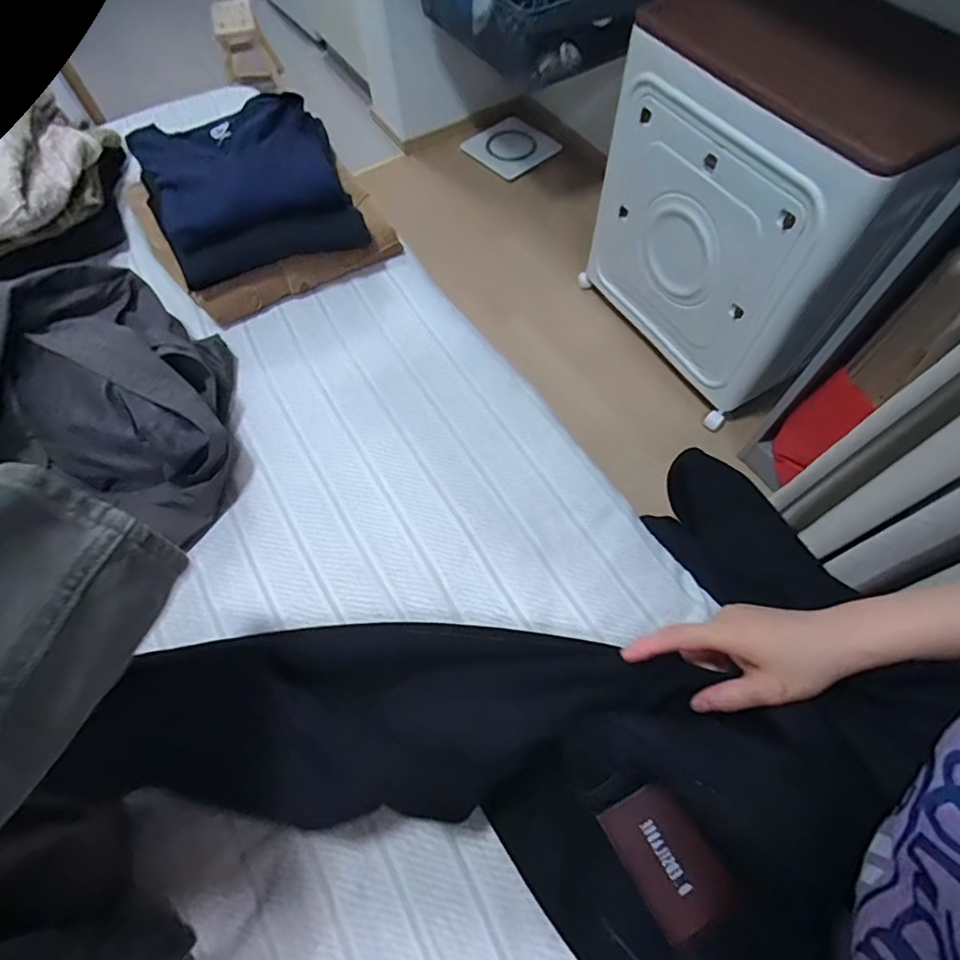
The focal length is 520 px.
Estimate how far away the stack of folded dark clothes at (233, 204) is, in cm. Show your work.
Edges: (150, 210), (336, 157)
Real span ~ 26.0 cm
Apparent span = sqrt((336 - 150)**2 + (210 - 157)**2) = 193 px
Distance = focal length * real span / apparent span = 520 * 26.0 / 193 = 70.1 cm
